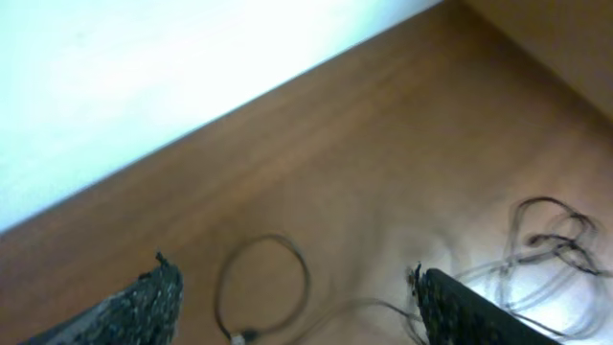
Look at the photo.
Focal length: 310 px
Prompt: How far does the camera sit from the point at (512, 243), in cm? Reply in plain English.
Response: Depth: 52.5 cm.

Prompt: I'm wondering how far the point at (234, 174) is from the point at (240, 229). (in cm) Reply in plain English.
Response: Looks like 8.6 cm.

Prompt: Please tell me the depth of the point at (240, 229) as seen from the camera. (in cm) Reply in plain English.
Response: 44.4 cm from the camera.

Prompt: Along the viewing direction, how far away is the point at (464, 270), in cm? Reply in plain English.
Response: Estimated at 48.7 cm.

